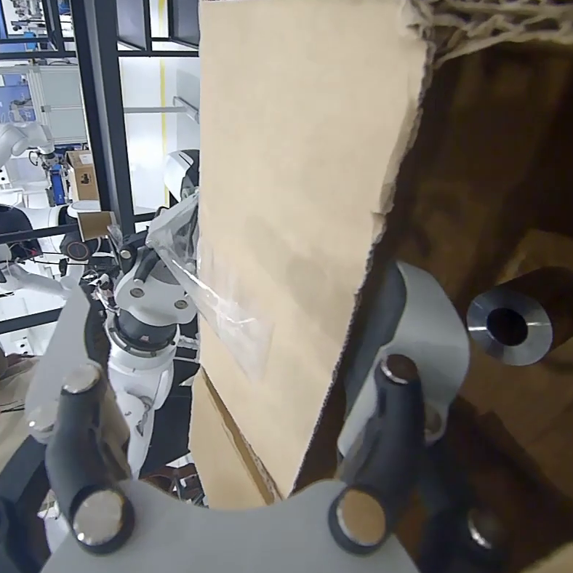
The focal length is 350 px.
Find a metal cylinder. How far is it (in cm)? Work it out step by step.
Position in the image: (521, 319)
Opposite edges: (510, 281), (556, 347)
Size in pixels = sqrt((556 - 510)^2 + (347 - 281)^2) = 80 px
True size ≈ 3.3 cm
Depth = focal length * true size / size in pixels = 350 * 3.3 / 80 = 14.4 cm
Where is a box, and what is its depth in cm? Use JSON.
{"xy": [499, 122], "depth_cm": 18.3}
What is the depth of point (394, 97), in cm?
7.3
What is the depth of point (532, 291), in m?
0.155
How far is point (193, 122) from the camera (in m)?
1.846
